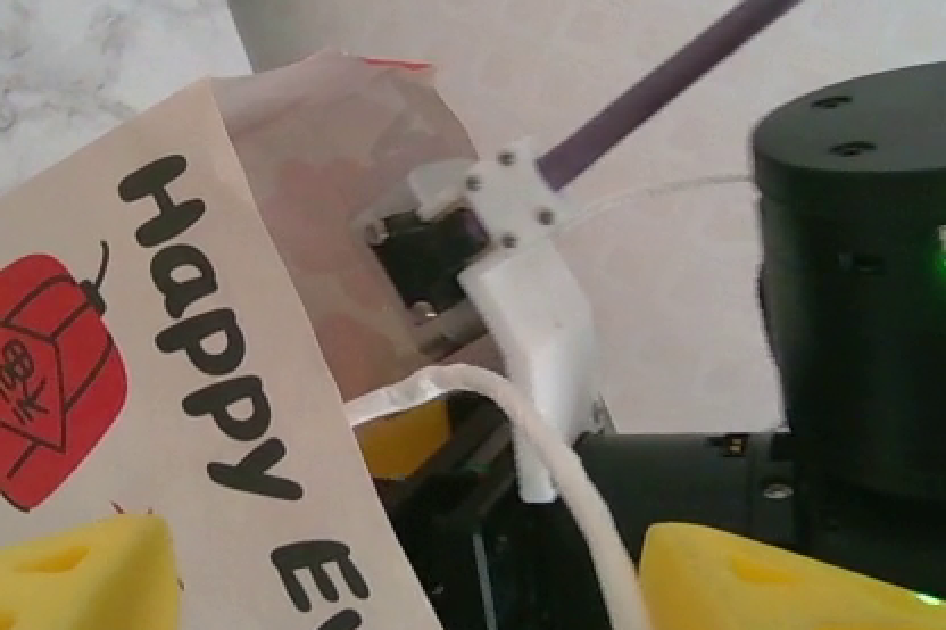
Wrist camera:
<question>Determine the left-right offset of the bag at x=98, y=349 from the fingertips. [centimeters]</question>
<answer>6.3 to the left</answer>
